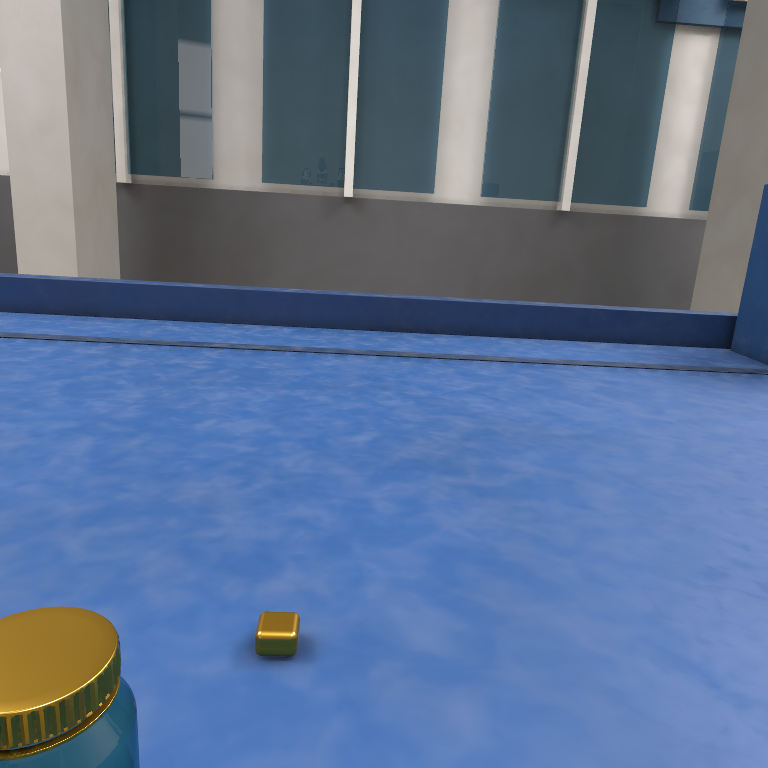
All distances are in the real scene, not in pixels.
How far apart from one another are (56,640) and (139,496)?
1.439 feet

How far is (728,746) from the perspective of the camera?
1.327 ft

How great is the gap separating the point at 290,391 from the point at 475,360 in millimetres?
474

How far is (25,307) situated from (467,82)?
2934mm

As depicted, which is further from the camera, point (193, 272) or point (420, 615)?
point (193, 272)

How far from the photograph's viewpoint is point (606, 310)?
1686mm

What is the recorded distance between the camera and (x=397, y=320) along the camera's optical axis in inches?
65.62

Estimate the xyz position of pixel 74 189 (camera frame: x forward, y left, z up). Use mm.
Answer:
(2842, 1353, 850)

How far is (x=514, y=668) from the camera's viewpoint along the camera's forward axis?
1.516 feet

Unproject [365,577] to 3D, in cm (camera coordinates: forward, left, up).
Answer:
(56.3, 1.6, -16.8)

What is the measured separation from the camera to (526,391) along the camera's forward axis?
119.0 centimetres

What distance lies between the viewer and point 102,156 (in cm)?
314.2

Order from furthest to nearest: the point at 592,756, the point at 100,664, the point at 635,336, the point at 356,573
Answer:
the point at 635,336, the point at 356,573, the point at 592,756, the point at 100,664

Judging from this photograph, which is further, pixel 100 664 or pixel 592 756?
pixel 592 756

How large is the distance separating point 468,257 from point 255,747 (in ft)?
12.308

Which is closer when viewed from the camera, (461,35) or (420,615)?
(420,615)

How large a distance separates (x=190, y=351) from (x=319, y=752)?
1056 millimetres

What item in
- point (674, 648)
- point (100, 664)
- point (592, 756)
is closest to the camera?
point (100, 664)

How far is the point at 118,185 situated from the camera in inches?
147.52

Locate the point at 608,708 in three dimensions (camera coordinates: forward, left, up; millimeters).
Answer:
(430, -148, -214)

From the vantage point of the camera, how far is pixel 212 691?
423mm

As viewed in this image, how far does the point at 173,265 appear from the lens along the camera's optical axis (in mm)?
3882

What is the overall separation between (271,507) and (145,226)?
3.546 metres
